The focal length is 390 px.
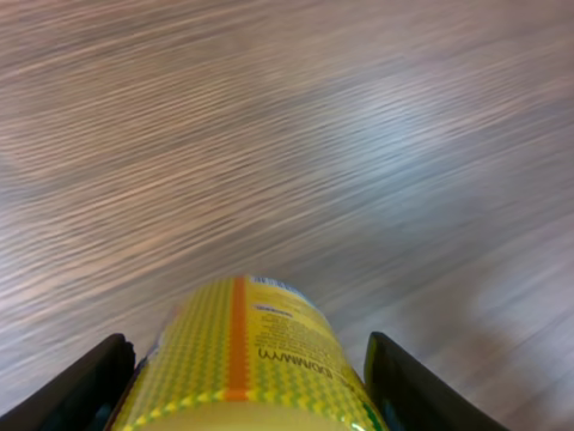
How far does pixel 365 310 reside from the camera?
241 millimetres

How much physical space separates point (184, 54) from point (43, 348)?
0.16 metres

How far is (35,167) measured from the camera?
0.17 meters

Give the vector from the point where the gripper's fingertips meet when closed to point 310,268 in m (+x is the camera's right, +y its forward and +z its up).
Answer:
(0.023, 0.130, 0.004)

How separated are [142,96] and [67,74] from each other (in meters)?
0.04

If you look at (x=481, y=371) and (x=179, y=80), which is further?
(x=481, y=371)

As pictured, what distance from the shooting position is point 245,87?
0.21 meters

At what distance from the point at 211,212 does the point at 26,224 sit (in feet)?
0.28

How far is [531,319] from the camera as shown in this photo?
0.30 metres

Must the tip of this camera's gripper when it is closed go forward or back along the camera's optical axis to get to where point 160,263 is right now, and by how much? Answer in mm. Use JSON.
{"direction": "forward", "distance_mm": 96}

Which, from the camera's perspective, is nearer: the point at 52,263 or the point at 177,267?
the point at 52,263

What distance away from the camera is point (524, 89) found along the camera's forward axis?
29.0 centimetres

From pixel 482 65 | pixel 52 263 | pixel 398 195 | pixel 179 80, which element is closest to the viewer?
pixel 52 263

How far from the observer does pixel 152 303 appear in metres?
0.19

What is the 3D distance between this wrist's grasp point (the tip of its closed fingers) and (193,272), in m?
0.11

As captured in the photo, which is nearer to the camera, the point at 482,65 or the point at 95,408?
the point at 95,408

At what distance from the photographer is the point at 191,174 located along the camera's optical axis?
196mm

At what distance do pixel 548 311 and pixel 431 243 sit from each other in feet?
0.41

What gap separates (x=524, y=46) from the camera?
0.29 meters

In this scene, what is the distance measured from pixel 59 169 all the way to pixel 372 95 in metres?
0.18

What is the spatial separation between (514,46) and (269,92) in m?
0.19

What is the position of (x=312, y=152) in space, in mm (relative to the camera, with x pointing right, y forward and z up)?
(14, 223, 36)

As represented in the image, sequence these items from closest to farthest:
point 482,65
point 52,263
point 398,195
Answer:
point 52,263
point 398,195
point 482,65

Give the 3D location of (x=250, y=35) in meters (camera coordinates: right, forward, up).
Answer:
(-0.020, 0.206, 0.096)

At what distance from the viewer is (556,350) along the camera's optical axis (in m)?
0.31

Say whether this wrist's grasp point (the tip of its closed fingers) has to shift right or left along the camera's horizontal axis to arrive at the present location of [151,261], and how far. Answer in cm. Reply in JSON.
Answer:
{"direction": "left", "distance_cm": 5.8}

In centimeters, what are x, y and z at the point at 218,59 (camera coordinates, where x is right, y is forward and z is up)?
(-3.6, 20.0, 8.1)
